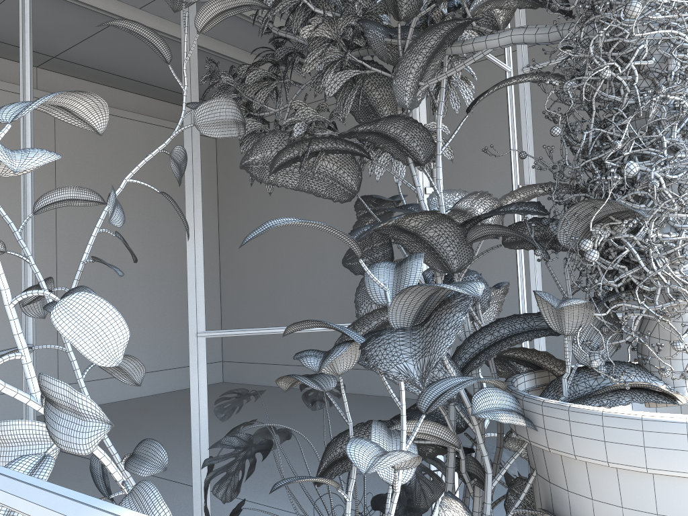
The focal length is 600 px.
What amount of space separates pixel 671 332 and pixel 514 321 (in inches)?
12.8

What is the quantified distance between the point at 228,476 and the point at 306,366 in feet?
2.72

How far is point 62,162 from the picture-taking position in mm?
7350

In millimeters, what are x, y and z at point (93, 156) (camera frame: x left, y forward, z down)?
(3230, 7668, -1301)

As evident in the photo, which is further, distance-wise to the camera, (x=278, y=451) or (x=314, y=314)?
(x=314, y=314)

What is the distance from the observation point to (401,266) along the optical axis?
90 centimetres

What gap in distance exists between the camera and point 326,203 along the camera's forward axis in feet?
25.9

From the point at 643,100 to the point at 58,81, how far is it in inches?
329

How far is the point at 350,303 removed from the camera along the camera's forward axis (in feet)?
25.0

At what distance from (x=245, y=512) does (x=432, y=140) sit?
116 inches

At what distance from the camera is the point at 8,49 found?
23.2 feet

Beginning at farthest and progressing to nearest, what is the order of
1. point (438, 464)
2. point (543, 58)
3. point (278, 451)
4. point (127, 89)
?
point (127, 89), point (543, 58), point (278, 451), point (438, 464)

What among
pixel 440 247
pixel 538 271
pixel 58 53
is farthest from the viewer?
pixel 58 53

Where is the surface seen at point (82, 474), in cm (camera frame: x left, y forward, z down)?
(196, 448, 162)

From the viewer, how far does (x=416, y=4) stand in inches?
48.9

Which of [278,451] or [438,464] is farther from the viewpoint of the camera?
[278,451]

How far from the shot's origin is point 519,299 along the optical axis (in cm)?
263

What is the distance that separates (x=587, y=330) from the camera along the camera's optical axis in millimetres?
1009

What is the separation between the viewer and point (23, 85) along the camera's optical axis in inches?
63.1

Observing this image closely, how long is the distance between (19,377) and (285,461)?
3908 mm

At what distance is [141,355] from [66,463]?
3.30 meters

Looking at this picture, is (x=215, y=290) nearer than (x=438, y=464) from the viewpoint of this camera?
No

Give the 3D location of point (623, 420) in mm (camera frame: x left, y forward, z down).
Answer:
(-377, 802, 219)
